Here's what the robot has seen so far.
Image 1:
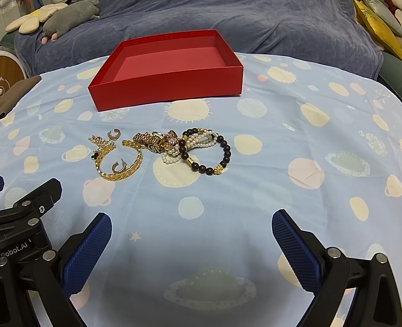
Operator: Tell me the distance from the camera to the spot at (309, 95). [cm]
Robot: 30.8
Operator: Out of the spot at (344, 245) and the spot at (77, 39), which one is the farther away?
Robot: spot at (77, 39)
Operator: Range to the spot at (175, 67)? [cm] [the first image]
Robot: 36.8
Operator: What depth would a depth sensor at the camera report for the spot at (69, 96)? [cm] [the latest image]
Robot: 33.0
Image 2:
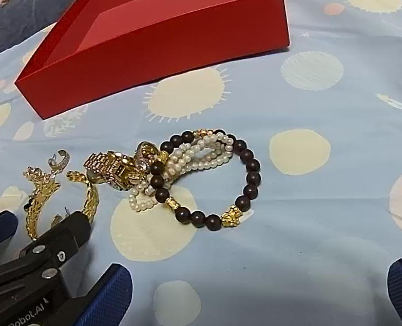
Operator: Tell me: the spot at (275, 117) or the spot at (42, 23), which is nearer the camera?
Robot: spot at (275, 117)
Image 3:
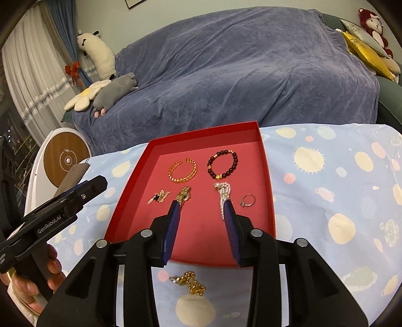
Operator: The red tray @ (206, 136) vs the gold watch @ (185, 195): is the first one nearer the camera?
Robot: Nope
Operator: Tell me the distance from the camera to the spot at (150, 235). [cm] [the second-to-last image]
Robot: 16.8
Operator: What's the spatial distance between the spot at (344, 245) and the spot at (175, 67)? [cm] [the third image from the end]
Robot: 40.9
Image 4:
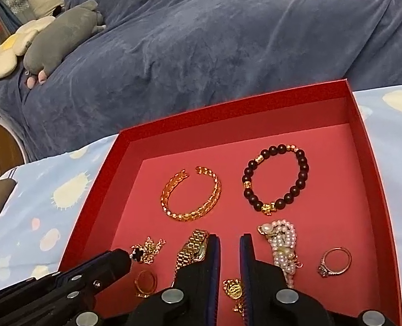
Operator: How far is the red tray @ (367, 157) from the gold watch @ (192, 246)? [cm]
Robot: 14.6
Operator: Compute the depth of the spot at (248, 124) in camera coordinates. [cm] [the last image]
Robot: 26.2
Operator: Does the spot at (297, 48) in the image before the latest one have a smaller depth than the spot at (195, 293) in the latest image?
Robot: Nope
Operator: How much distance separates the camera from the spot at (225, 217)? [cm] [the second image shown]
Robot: 15.7
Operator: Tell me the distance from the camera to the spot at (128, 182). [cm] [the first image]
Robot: 20.5
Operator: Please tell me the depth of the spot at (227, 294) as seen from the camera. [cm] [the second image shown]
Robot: 13.6
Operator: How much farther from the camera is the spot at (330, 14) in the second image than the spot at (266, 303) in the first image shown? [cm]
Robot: 11.7
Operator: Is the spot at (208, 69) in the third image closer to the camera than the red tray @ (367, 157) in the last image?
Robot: Nope
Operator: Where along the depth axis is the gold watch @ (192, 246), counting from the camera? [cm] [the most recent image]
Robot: 21.4
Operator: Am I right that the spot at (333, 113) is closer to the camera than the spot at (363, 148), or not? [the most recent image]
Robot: Nope
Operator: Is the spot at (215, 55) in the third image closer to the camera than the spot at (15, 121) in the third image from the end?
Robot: Nope
